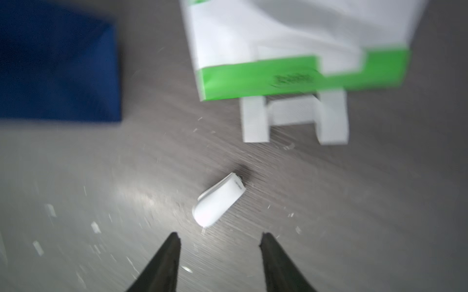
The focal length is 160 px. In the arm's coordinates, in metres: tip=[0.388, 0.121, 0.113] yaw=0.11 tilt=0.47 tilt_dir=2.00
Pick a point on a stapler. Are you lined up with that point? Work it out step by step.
Stapler: at (219, 199)
Where the gripper would land: (237, 200)
Gap right in the image ≈ -0.018 m
Gap up in the image ≈ 0.001 m
Image right, in the arm's axes = (cos(yaw), sin(yaw)) = (cos(0.11), sin(0.11)) = (0.994, 0.110)
Image up, in the arm's axes = (-sin(yaw), cos(yaw)) = (-0.110, 0.994)
Move = gap right * image right + gap up * image up = -0.018 * (0.994, 0.110) + 0.001 * (-0.110, 0.994) = (-0.018, -0.001) m
Target = tip + move = (0.388, 0.121) + (-0.018, -0.001) = (0.370, 0.120) m
Length of the move = sqrt((-0.018)^2 + (-0.001)^2) = 0.018 m
Lined up (within 0.02 m)? 0.018 < 0.02, so yes
